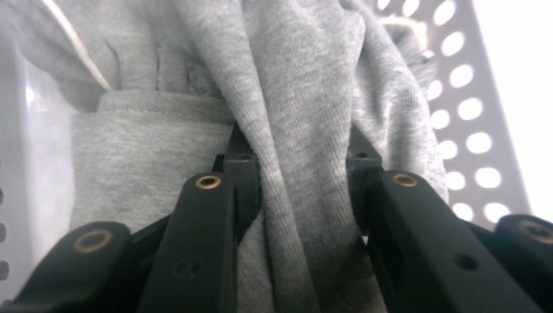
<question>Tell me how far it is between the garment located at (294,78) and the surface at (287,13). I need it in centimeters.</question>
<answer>2.3cm</answer>
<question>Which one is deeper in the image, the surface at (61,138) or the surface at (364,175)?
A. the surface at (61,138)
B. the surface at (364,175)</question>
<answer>A</answer>
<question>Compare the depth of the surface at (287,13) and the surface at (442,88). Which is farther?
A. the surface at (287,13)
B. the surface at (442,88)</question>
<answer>B</answer>
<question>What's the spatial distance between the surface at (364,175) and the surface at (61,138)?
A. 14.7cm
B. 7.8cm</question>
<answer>A</answer>
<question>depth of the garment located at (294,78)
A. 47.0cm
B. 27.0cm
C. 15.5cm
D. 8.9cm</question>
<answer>D</answer>
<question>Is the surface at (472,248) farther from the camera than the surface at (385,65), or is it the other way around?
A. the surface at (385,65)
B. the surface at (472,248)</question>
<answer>A</answer>
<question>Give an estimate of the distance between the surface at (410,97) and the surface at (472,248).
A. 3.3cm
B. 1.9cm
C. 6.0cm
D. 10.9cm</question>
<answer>C</answer>
